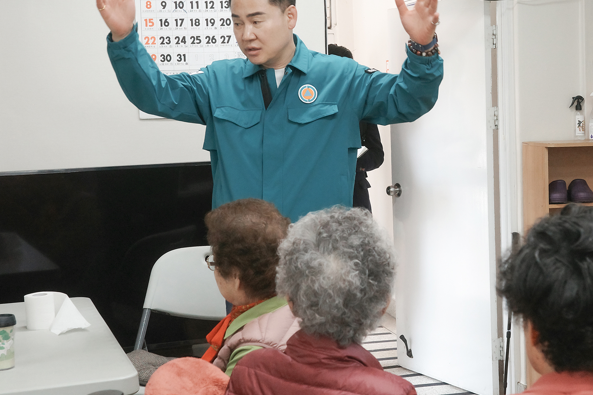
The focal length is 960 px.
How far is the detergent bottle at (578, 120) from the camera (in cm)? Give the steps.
Endpoints: (577, 95), (578, 139)
Actual size ≈ 21.6 cm
Size in the image = √((578 - 577)² + (139 - 95)²) = 44 px
Depth = focal length · actual size / size in the image = 960 · 21.6 / 44 = 471.3 cm
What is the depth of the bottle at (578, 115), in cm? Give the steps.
Endpoints: (577, 95), (579, 139)
Actual size ≈ 21.8 cm
Size in the image = √((579 - 577)² + (139 - 95)²) = 44 px
Depth = focal length · actual size / size in the image = 960 · 21.8 / 44 = 475.6 cm
